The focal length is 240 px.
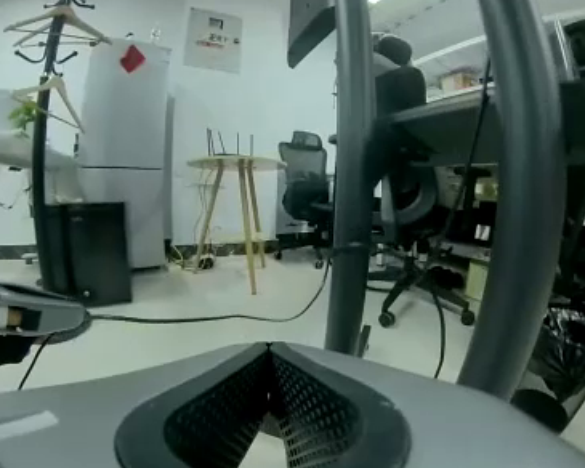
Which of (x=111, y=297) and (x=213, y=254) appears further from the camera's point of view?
(x=213, y=254)

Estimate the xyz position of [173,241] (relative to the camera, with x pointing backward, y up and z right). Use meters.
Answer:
(-1.735, -0.060, -0.917)

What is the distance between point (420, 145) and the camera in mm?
295

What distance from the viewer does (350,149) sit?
289 millimetres

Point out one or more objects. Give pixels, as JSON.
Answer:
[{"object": "thin black cable", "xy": [197, 321]}]

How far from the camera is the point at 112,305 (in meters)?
0.941

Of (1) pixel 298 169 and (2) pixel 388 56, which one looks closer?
(2) pixel 388 56

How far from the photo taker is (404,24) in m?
2.290

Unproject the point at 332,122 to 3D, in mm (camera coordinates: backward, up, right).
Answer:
(-2386, 1161, 434)

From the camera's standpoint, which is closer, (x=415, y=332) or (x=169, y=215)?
(x=415, y=332)

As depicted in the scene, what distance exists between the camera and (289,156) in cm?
210.8

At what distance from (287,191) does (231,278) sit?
876 millimetres

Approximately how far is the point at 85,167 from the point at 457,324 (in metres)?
2.054

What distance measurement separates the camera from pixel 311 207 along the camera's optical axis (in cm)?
175.4

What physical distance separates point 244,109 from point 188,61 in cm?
61.0

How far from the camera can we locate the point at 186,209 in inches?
69.17

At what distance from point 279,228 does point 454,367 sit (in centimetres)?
180.9

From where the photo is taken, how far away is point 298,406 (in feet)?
0.281
